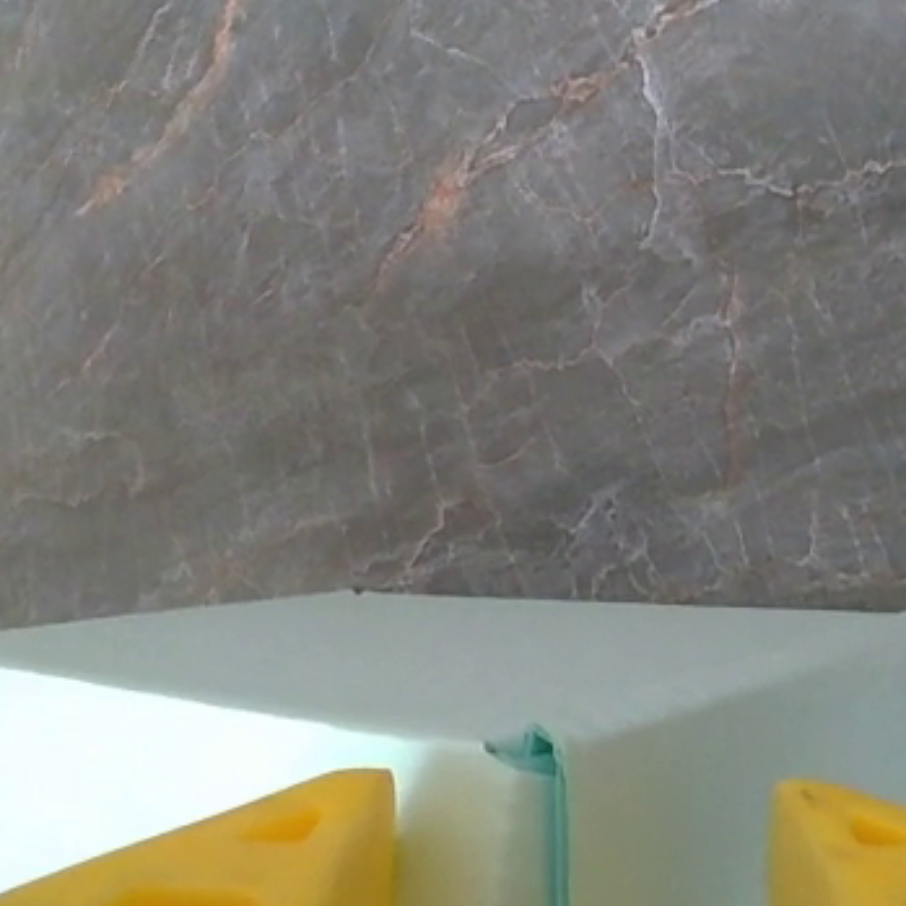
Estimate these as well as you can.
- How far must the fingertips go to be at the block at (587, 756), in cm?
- 0.7 centimeters
